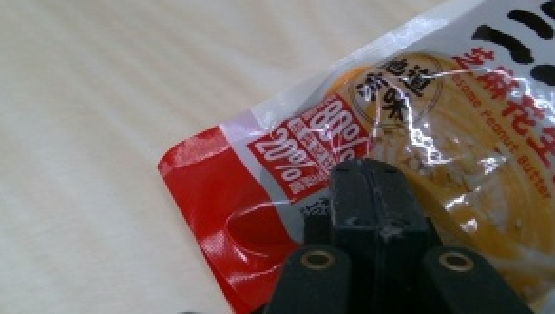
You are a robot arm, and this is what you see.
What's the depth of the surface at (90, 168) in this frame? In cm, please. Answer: About 12.6 cm
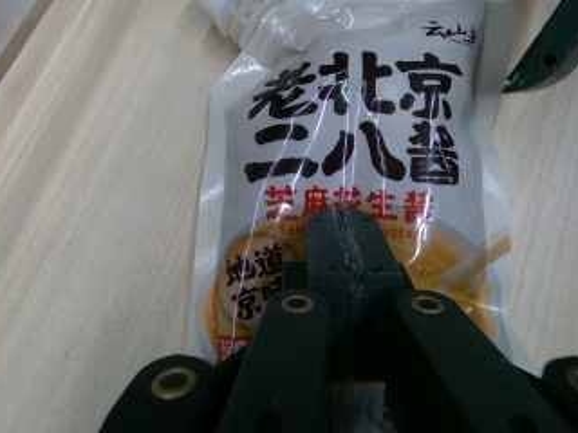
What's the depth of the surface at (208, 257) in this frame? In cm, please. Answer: About 11.4 cm
